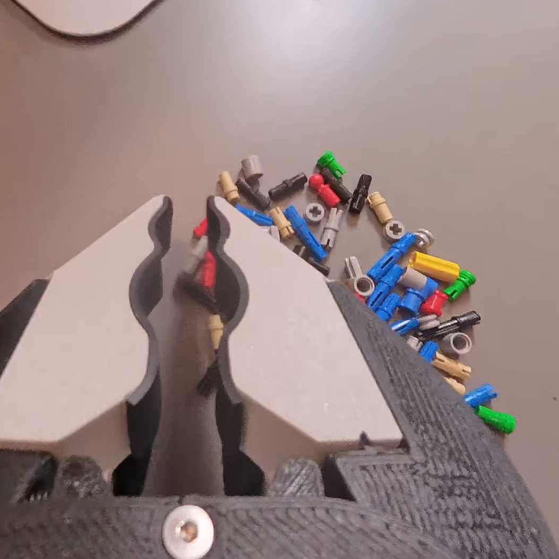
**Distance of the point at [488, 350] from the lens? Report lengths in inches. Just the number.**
7.1

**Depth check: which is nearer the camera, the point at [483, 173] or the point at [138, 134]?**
point at [138, 134]

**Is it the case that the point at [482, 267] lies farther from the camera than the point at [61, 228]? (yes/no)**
Yes

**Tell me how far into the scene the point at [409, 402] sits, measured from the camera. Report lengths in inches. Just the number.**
3.1

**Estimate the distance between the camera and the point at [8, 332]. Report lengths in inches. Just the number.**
2.9

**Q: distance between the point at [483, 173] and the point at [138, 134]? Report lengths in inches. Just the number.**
5.7

